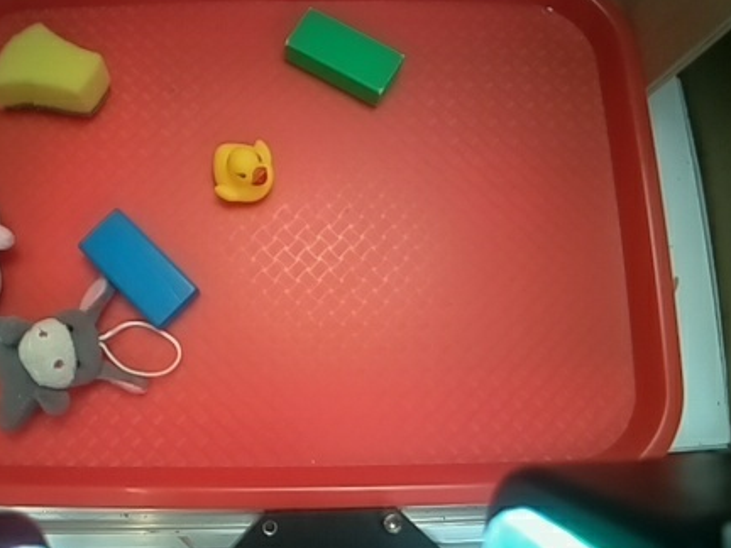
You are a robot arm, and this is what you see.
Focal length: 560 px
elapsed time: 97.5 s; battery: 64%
**Question:** Please estimate how far the red tray @ x=479, y=420 lies from the green block @ x=344, y=58. Answer in m.
**Answer:** Around 0.202 m.

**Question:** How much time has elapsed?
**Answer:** 97.5 s

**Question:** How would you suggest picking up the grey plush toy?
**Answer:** Grip its soft body gently and keep the white loop from snagging.

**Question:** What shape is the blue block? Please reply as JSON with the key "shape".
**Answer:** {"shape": "rectangular"}

**Question:** How far are the surface at x=606, y=213 and the surface at x=608, y=401 from each other? Answer in m.
**Answer:** Around 0.101 m.

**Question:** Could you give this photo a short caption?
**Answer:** Toys and a sponge on a tray

**Question:** How far are the green sponge @ x=48, y=71 and the rubber duck @ x=244, y=168 from each other? Answer in m.
**Answer:** Around 0.114 m.

